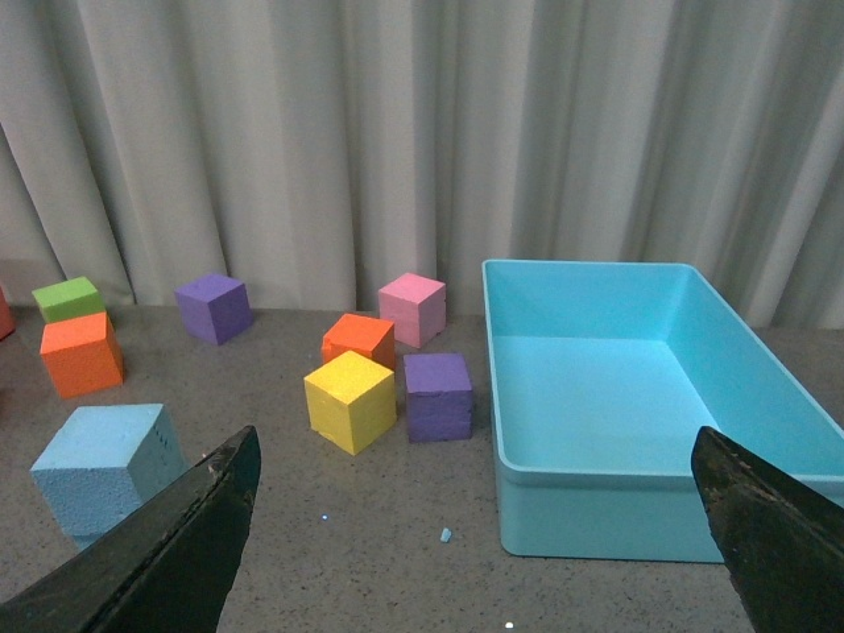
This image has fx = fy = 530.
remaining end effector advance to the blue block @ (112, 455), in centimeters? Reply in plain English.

The approach-axis offset between the TCP and the blue block @ (112, 455) is 15.8cm.

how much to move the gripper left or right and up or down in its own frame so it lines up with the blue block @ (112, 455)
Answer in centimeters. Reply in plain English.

To line the gripper up with the blue block @ (112, 455) in its own frame, it should move 19.8cm to the left and 16.0cm down.

